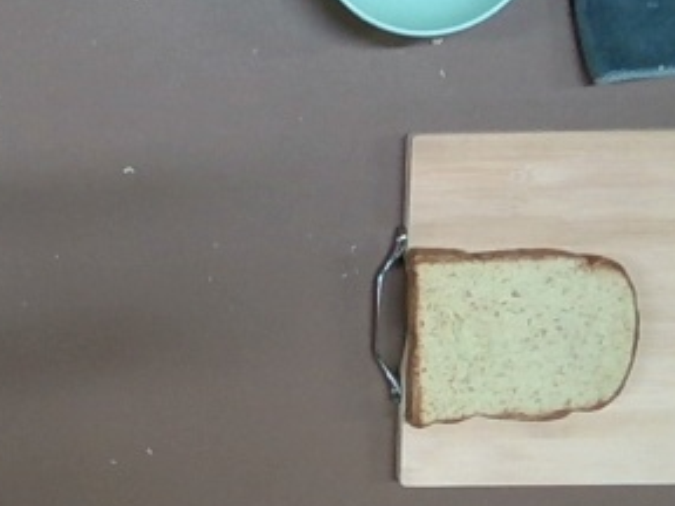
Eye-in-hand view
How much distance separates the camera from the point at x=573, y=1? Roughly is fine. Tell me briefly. The point at x=573, y=1 sits about 0.58 m away.
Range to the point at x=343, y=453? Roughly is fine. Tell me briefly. 0.63 m, roughly.
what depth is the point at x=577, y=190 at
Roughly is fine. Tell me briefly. The camera is 0.60 m from the point at x=577, y=190.
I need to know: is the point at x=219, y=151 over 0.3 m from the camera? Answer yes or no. Yes.
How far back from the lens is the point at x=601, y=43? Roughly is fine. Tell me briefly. 0.58 m from the camera.
